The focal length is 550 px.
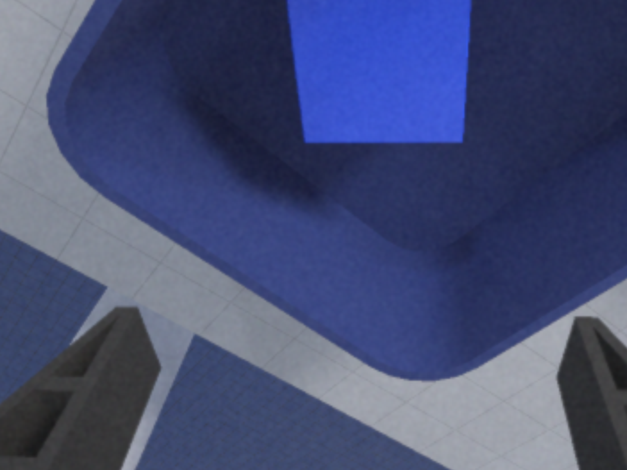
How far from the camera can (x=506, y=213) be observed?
0.707 ft

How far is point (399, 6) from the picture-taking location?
0.445 ft

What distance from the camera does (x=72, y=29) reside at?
209 millimetres

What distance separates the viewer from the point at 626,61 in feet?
0.581

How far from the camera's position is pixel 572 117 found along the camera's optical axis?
19.3 cm

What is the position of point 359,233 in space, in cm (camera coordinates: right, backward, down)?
(2.1, -23.1, -0.1)

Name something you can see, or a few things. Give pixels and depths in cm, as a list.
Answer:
- block (381,40): 14.2 cm
- bin (599,38): 17.4 cm

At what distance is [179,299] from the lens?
0.289 meters

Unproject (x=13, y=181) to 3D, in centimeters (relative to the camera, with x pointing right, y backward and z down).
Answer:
(-12.8, -25.7, -2.4)

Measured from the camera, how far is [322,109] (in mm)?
157

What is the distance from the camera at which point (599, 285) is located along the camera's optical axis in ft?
0.509
